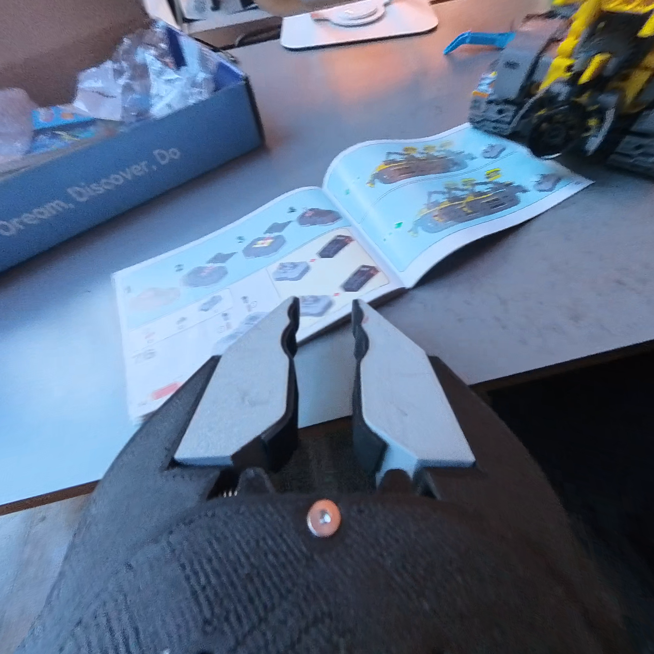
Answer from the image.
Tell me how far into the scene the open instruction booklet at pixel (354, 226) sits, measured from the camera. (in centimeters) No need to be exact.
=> ~21 centimeters.
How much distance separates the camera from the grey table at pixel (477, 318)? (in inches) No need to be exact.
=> ~7 inches.
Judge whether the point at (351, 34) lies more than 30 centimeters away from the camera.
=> Yes.
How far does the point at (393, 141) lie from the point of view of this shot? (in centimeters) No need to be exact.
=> ~26 centimeters.
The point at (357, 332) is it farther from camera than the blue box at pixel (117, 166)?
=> No.
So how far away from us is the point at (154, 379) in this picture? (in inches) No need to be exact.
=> ~7 inches.
